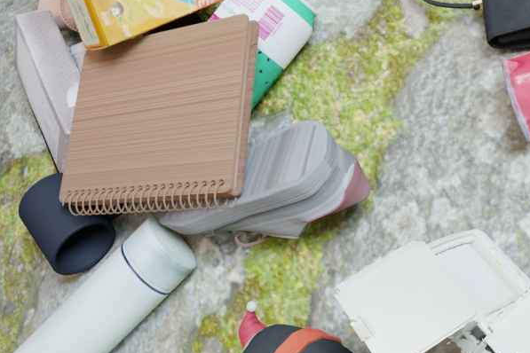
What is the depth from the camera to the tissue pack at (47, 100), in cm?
89.6
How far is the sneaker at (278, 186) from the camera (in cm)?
73.2
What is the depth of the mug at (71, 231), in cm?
83.7
